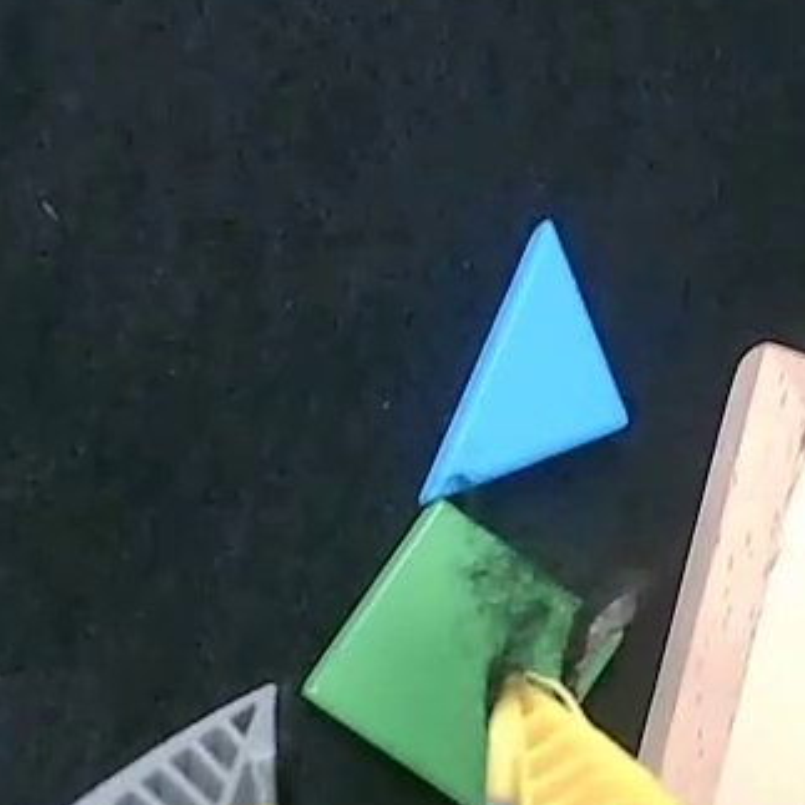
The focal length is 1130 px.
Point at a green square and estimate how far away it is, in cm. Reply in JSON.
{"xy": [459, 601], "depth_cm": 16.2}
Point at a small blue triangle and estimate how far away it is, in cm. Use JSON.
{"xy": [542, 395], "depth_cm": 16.5}
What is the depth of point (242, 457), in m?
0.167
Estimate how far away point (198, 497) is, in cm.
16.6
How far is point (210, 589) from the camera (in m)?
0.165
